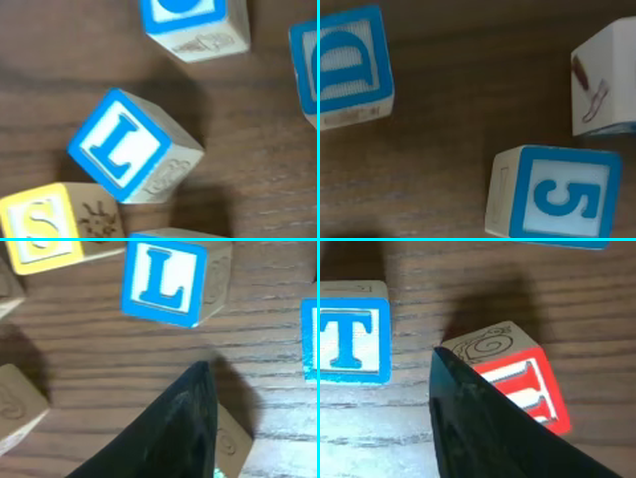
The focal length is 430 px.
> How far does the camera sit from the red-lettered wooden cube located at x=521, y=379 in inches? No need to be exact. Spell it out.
Six inches.
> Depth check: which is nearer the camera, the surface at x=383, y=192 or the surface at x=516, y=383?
The surface at x=516, y=383.
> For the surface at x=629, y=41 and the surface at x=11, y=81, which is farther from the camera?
The surface at x=11, y=81.
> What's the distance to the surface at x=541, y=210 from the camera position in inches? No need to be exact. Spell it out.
Five inches.
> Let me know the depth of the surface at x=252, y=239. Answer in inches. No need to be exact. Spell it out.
Seven inches.
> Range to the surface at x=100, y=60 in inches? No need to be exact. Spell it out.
Seven inches.
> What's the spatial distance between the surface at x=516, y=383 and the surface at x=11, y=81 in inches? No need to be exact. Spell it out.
Nine inches.
